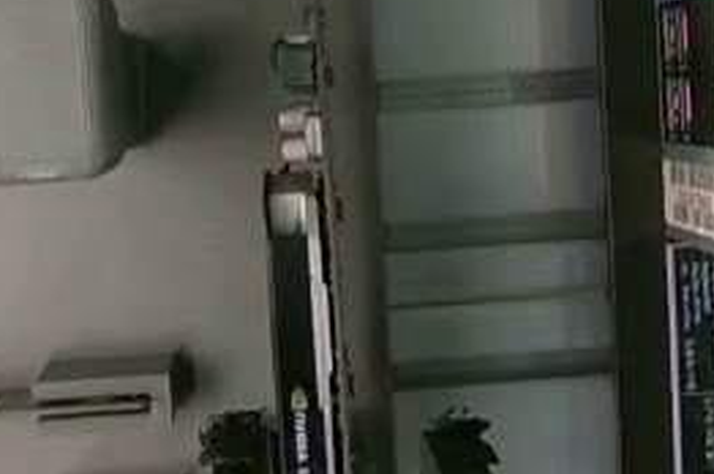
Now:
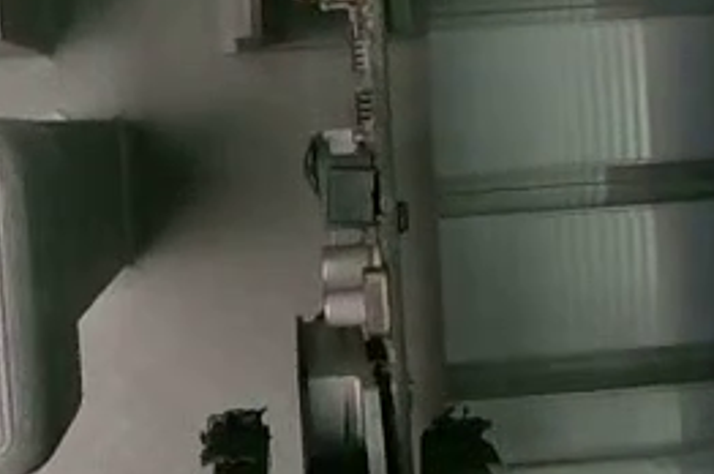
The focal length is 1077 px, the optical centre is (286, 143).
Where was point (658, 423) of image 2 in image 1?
[543, 271]
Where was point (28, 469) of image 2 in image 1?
[101, 167]
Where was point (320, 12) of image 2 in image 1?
out of view
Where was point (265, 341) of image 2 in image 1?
[246, 204]
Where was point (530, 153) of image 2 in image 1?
[447, 64]
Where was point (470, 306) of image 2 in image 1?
[401, 180]
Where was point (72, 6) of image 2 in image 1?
out of view
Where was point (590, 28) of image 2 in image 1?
out of view
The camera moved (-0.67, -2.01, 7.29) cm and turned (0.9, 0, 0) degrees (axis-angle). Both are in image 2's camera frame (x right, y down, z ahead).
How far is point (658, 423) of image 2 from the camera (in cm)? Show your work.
In image 1: (543, 271)
Lens distortion: small
Corrected for the turn = (543, 271) rotated by (-0.9, 0, 0) degrees = (544, 288)
Shift in y = 288 - 423 = -135 px
Pixels from centre = 288 - 143 = 145 px
Depth = (focal length * move down - pixels from centre * move ahead) / shift = (1077 * (-2.01) - 145 * 7.29) / (-135) = (-2164.77 - 1057.05) / (-135) = -3221.82 / (-135) = 23.9 cm
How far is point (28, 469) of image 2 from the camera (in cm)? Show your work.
In image 1: (101, 167)
Lens distortion: small
Corrected for the turn = (101, 167) rotated by (-0.9, 0, 0) degrees = (101, 184)
Shift in y = 184 - 469 = -285 px
Pixels from centre = 184 - 143 = 41 px
Depth = (focal length * move down - pixels from centre * move ahead) / shift = (1077 * (-2.01) - 41 * 7.29) / (-285) = (-2164.77 - 298.89) / (-285) = -2463.66 / (-285) = 8.6 cm
